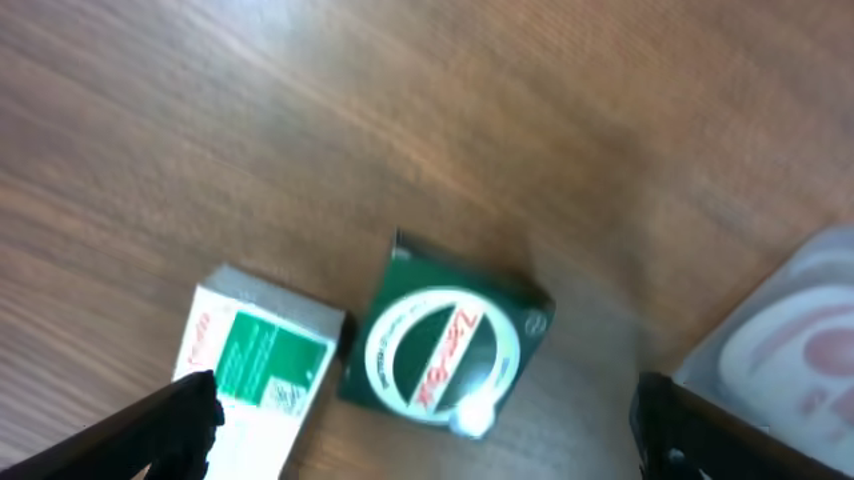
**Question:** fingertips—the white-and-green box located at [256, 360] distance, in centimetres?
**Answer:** roughly 8.3 cm

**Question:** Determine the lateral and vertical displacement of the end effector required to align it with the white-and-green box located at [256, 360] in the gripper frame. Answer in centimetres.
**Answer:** left 5.9 cm, down 3.3 cm

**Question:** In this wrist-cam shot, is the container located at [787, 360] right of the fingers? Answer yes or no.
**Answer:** yes

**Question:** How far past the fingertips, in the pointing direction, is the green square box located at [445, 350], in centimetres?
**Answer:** roughly 5.0 cm

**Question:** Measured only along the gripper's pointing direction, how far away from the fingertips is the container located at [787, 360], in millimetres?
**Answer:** roughly 46 mm

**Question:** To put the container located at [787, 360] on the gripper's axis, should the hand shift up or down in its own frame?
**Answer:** down

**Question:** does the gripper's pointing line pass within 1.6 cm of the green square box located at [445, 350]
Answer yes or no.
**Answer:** no

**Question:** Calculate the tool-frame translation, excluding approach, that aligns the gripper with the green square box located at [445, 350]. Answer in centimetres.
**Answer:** right 0.7 cm, down 3.0 cm

